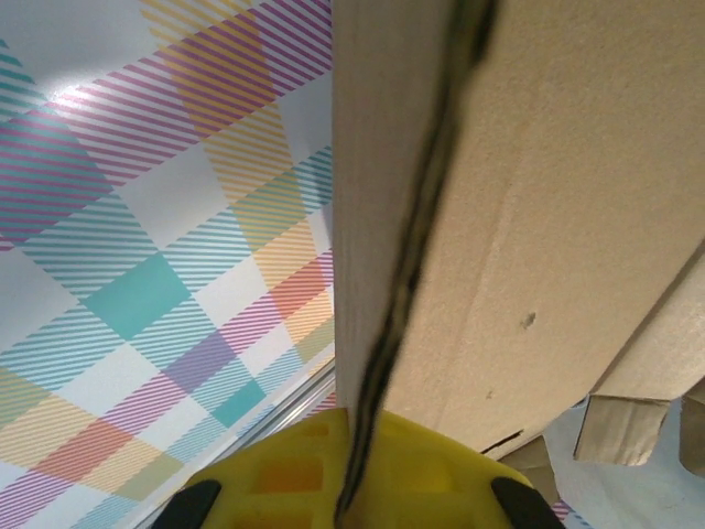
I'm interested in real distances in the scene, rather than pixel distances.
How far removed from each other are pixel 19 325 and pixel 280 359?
418 millimetres

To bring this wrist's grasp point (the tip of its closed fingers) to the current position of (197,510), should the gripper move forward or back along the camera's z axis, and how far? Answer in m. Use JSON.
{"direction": "back", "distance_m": 0.037}

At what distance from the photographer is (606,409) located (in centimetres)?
25.4

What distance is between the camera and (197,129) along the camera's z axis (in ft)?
1.295

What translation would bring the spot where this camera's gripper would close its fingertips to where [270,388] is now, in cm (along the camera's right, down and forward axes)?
(-14.3, 18.9, 70.0)

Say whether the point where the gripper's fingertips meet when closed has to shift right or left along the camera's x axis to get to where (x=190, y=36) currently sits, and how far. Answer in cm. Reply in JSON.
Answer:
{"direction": "left", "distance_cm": 12.7}

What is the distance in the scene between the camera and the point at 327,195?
0.574 metres

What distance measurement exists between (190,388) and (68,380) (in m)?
0.184

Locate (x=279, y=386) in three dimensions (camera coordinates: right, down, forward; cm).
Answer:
(-12.8, 22.5, 81.1)

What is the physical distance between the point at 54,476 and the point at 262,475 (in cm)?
63.6

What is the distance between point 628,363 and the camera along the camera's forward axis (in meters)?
0.229

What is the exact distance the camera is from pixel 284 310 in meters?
0.670

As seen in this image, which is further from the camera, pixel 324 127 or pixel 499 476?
pixel 324 127

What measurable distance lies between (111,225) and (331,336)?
501 millimetres

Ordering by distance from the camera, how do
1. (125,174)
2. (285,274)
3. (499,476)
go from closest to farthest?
(499,476)
(125,174)
(285,274)

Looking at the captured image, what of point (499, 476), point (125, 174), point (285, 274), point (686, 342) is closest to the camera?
point (499, 476)

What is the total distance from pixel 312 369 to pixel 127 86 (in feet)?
2.099

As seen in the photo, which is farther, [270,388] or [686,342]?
[270,388]

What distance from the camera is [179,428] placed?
2.183 feet

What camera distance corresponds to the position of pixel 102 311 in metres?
0.443

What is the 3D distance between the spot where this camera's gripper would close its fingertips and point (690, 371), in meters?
0.230

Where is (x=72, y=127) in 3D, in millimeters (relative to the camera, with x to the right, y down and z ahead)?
(-209, -105, 325)

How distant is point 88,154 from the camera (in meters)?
0.344

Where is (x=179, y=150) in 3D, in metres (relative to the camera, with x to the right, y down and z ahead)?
(-0.154, -0.106, 0.394)

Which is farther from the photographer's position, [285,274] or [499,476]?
[285,274]

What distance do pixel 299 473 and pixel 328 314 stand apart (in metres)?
0.700

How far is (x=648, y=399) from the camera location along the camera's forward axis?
253 millimetres
